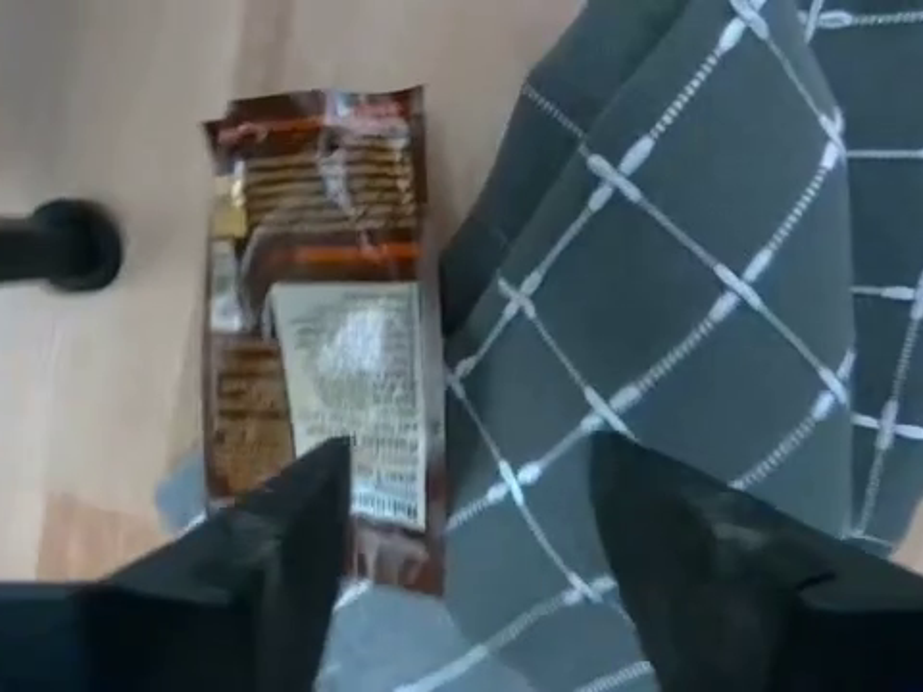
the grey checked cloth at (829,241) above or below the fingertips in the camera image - above
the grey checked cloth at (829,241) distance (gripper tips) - 100 millimetres
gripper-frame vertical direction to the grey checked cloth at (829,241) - up
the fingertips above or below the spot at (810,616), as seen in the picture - above
